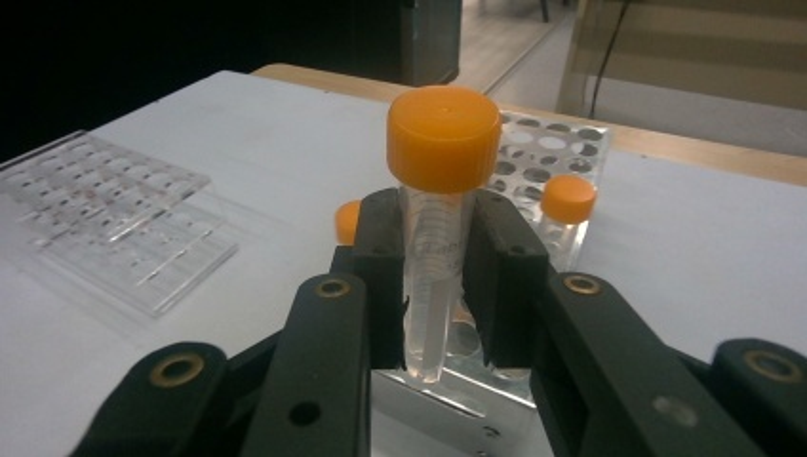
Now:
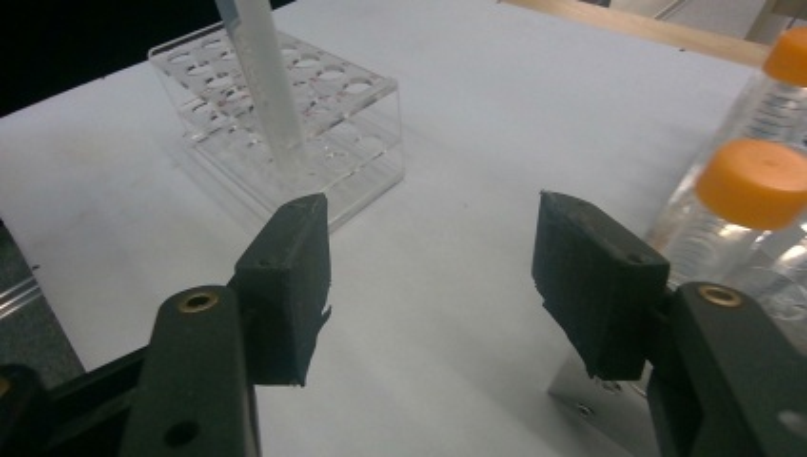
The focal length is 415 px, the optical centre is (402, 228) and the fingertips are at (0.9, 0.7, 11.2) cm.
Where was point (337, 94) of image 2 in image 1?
[160, 192]
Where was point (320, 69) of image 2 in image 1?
[148, 173]
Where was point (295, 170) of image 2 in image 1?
[135, 257]
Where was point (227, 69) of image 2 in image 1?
[61, 182]
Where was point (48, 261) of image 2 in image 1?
out of view
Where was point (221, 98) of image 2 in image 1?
[56, 207]
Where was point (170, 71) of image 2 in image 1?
[5, 189]
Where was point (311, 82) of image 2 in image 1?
[138, 185]
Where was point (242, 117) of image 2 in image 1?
[78, 221]
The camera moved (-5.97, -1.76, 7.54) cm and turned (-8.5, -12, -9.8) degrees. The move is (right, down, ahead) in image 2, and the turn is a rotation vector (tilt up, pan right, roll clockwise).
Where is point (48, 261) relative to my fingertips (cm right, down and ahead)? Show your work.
Match in image 1: out of view, so can't triangulate
Depth ≈ 25.4 cm
Right of the camera ≈ -21.9 cm
Down from the camera ≈ 2.1 cm
From the fingertips = (right, down, depth) − fingertips = (-21.9, 2.1, 25.4) − (0.9, 0.7, 11.2) = (-22.8, 1.4, 14.2) cm
Is that point where the fingertips would close? no
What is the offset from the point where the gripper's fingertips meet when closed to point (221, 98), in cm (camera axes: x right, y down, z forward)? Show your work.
Match in image 1: (56, 207)
Lens distortion: small, but there's too little parallax to triangulate reliably
Depth ≈ 23.7 cm
Right of the camera = (x − centre x) × depth / focal length = (221 − 402) × 23.7 / 415 = -10.3 cm
Down from the camera = (y − centre y) × depth / focal length = (98 − 228) × 23.7 / 415 = -7.4 cm
From the fingertips = (right, down, depth) − fingertips = (-10.3, -7.4, 23.7) − (0.9, 0.7, 11.2) = (-11.2, -8.1, 12.5) cm
Is that point where the fingertips would close? no
